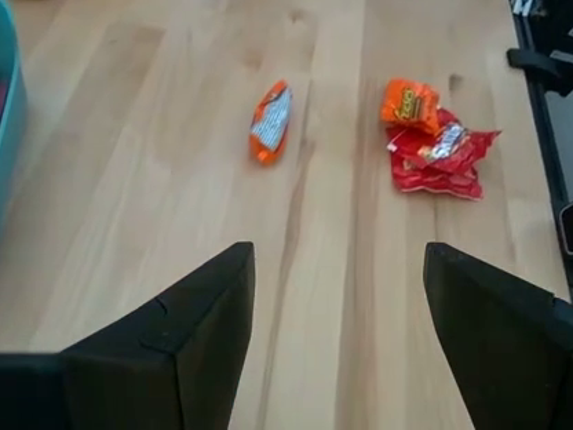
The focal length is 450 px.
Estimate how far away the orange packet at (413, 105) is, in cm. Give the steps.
Physical size: about 4.8 cm
Edge pixels: (385, 98), (437, 111)
Size in pixels = sqrt((437 - 385)^2 + (111 - 98)^2) = 54 px
Depth = focal length * physical size / size in pixels = 450 * 4.8 / 54 = 40.0 cm
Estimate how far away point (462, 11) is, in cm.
53.6
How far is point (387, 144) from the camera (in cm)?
40.0
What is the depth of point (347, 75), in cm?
43.7
